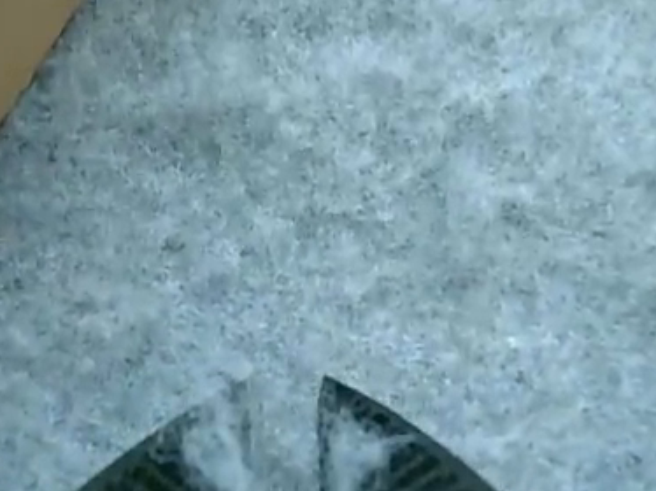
> Estimate the true distance between the surface at (341, 400) and the surface at (167, 102). [cm]
6.1 cm
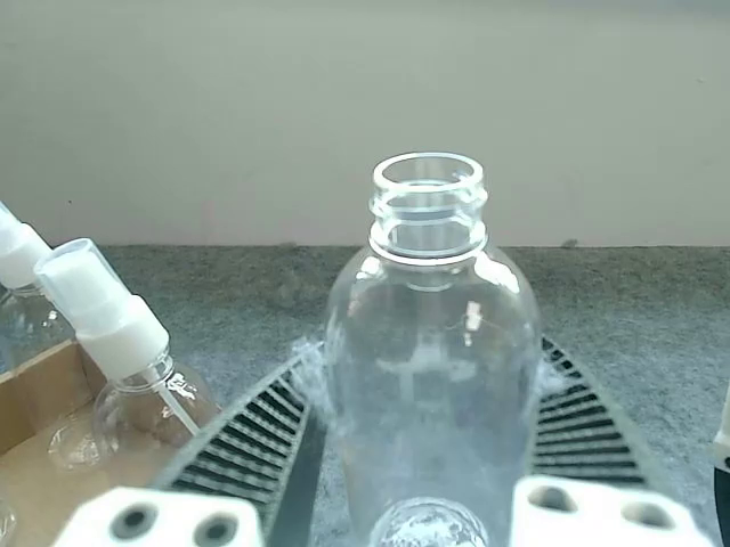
> Estimate the true distance between the surface at (94, 302) and the surface at (157, 127). [cm]
30.9 cm
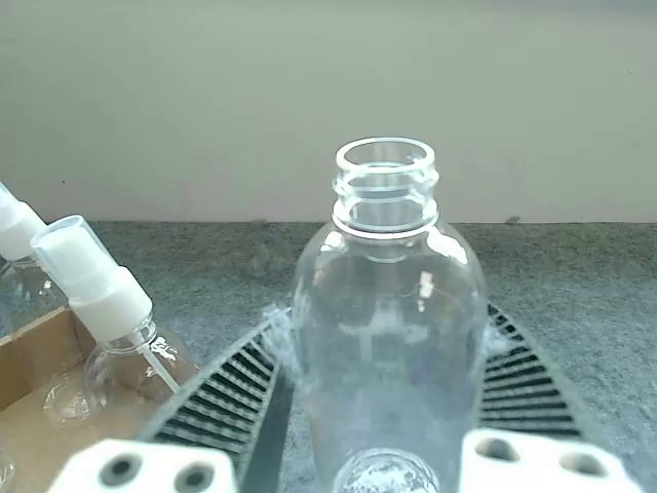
> Estimate the true distance between the surface at (350, 73) and the surface at (175, 42). [cm]
15.1 cm
